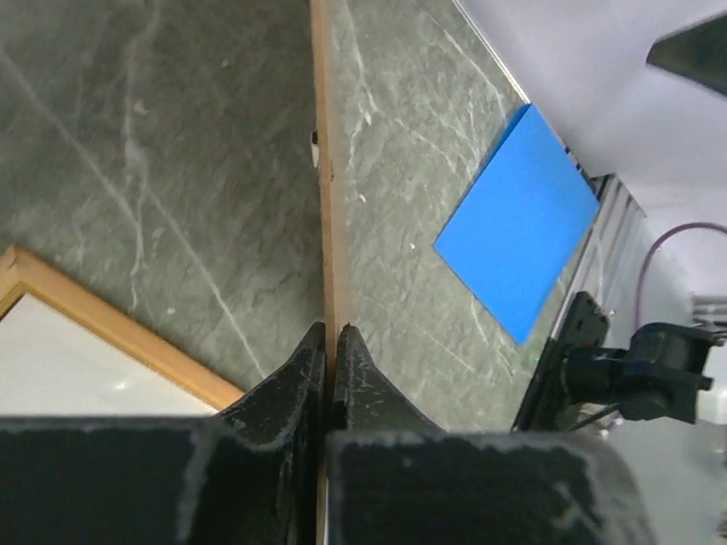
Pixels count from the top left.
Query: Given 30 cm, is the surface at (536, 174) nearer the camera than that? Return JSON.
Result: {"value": false}
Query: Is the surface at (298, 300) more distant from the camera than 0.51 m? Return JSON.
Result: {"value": false}
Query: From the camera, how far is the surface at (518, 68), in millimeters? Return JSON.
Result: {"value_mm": 587}
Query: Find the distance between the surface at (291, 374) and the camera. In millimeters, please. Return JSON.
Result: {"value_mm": 101}
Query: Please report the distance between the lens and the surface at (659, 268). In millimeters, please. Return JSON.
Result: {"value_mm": 722}
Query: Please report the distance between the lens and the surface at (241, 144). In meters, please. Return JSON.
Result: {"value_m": 0.374}
